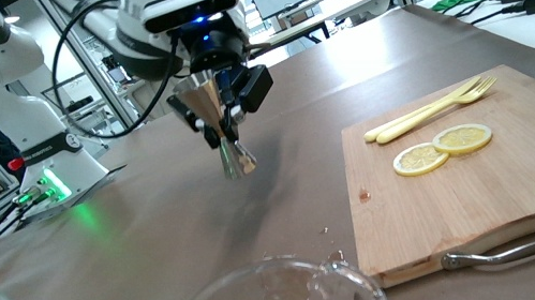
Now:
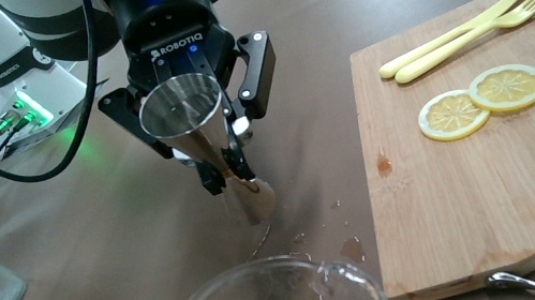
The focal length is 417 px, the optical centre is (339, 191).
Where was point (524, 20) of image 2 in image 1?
[476, 98]
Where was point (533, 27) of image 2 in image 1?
[483, 102]
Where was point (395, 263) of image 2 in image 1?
[369, 255]
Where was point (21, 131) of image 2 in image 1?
[39, 205]
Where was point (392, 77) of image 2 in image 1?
[374, 140]
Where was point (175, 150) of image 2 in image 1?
moved
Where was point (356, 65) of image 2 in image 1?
[346, 136]
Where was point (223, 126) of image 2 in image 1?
moved
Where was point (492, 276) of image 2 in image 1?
[446, 255]
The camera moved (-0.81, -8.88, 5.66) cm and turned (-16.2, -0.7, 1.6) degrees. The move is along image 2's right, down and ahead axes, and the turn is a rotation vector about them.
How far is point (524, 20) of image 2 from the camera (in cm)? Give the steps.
Match in image 1: (476, 98)
Lens distortion: small
Without the rotation = (476, 98) rotated by (16.2, 0.7, -1.6) degrees = (493, -43)
Shift in y = -43 - 20 = -63 px
Pixels from centre = -43 - 191 = -234 px
Depth = (focal length × move down - pixels from centre × move ahead) / shift = (417 × (-8.88) - (-234) × 5.66) / (-63) = (-3702.96 - (-1324.44)) / (-63) = -2378.52 / (-63) = 37.8 cm
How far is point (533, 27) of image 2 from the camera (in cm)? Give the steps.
Match in image 1: (483, 102)
Lens distortion: small
Without the rotation = (483, 102) rotated by (16.2, 0.7, -1.6) degrees = (501, -39)
Shift in y = -39 - 27 = -66 px
Pixels from centre = -39 - 191 = -230 px
Depth = (focal length × move down - pixels from centre × move ahead) / shift = (417 × (-8.88) - (-230) × 5.66) / (-66) = (-3702.96 - (-1301.8)) / (-66) = -2401.16 / (-66) = 36.4 cm
